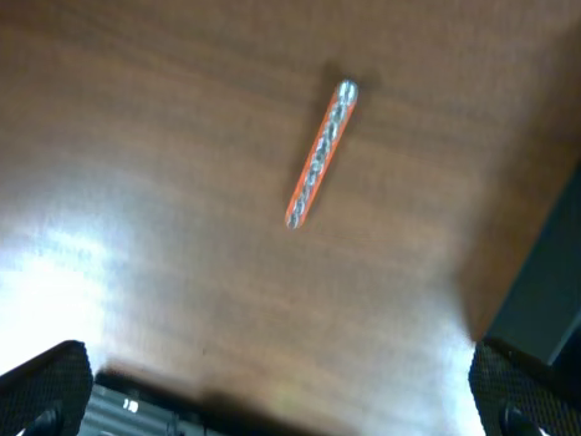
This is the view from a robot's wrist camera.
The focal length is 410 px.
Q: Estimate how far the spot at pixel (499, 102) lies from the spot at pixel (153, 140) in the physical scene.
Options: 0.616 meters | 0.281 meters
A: 0.281 meters
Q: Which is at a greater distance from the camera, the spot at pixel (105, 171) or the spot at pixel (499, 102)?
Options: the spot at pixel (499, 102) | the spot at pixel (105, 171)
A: the spot at pixel (105, 171)
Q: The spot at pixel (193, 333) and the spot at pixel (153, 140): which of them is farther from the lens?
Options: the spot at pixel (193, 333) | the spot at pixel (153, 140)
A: the spot at pixel (193, 333)
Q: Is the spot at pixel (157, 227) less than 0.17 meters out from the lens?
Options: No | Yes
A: No
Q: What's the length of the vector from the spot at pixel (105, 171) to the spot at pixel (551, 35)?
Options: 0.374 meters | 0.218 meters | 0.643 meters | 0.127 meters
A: 0.374 meters
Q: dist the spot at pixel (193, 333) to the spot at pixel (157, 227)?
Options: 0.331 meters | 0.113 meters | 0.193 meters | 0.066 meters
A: 0.113 meters
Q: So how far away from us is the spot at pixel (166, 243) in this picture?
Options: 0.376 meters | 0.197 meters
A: 0.376 meters
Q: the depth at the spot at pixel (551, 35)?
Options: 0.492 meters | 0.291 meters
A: 0.291 meters
